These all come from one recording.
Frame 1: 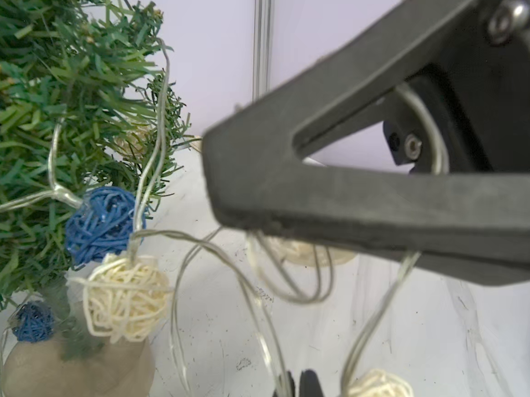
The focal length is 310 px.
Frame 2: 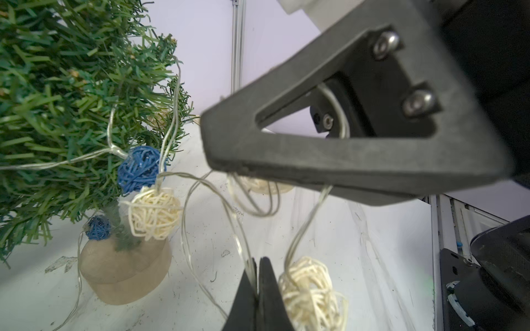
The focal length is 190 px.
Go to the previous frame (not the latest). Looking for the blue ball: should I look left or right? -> left
